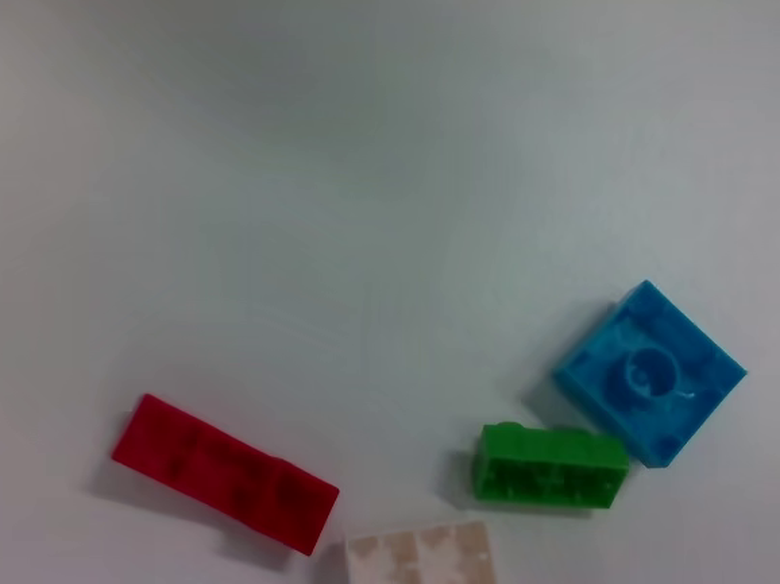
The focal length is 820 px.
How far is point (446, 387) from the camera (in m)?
0.198
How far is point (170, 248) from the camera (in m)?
0.203
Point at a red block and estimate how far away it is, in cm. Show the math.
Location: (224, 475)
Opposite edges: (126, 423), (324, 522)
Size in pixels = √((324 - 126)² + (522 - 423)²) = 221 px
Real size ≈ 4.9 cm
Distance = focal length × real size / size in pixels = 820 × 4.9 / 221 = 18.2 cm
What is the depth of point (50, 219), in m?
0.202
